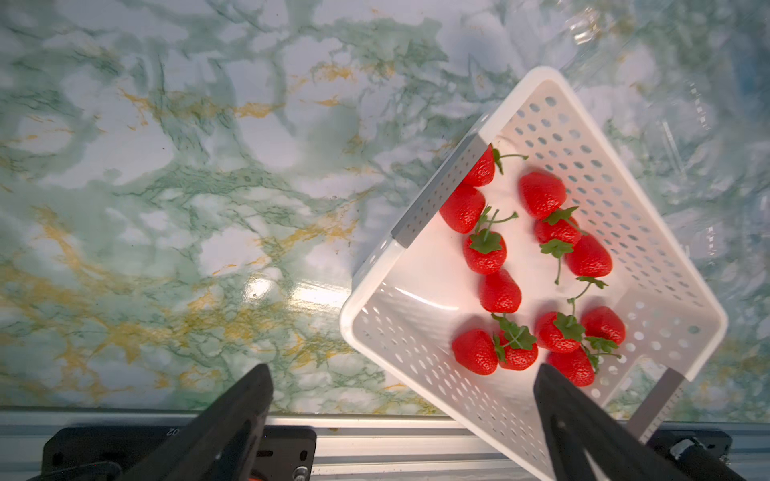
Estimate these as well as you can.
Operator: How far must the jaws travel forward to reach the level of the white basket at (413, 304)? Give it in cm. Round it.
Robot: approximately 14 cm
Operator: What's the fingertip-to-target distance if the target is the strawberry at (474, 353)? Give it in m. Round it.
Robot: approximately 0.20 m
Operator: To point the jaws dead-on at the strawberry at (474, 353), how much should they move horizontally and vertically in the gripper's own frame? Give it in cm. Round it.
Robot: right by 8 cm and down by 13 cm
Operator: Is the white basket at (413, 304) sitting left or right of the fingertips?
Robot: right
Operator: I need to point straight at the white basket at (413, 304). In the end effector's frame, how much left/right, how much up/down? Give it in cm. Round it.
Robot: right by 2 cm and down by 10 cm
